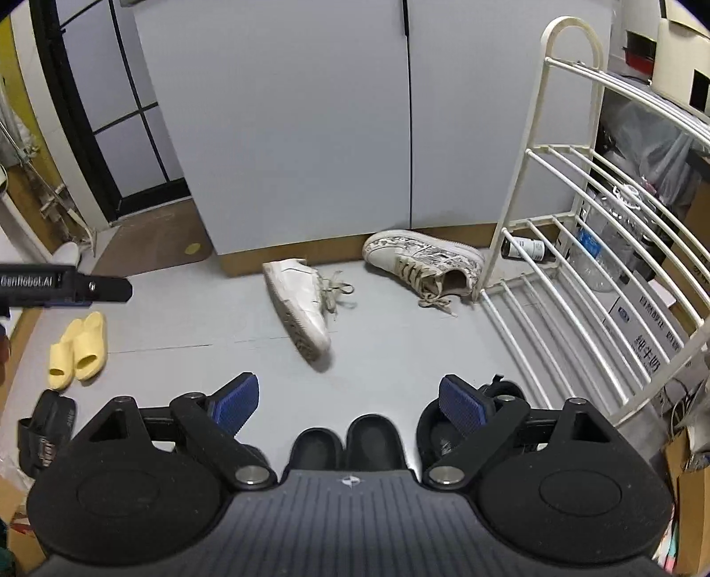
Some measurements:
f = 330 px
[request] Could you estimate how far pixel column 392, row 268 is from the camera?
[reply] 30.0 inches
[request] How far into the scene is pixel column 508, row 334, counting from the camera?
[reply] 24.9 inches
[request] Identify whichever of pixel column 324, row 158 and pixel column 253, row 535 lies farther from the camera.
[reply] pixel column 324, row 158
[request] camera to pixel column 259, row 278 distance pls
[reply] 33.1 inches
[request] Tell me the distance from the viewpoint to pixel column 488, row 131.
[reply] 22.9 inches
